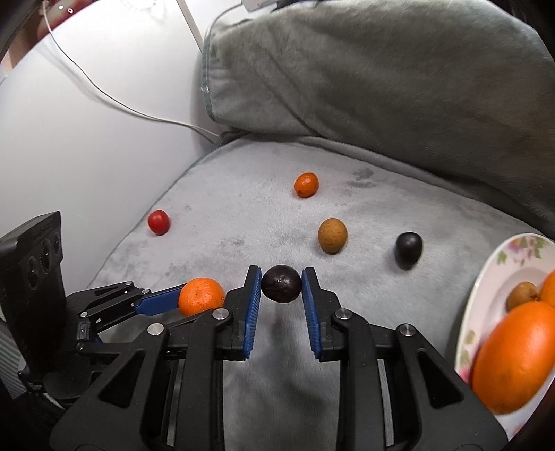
Which of the brown round fruit located at (332, 232) and the small orange fruit located at (203, 293) is at the greater distance from the camera?
the brown round fruit
I'd like to know the width of the brown round fruit located at (332, 232). Give it in cm.
2.4cm
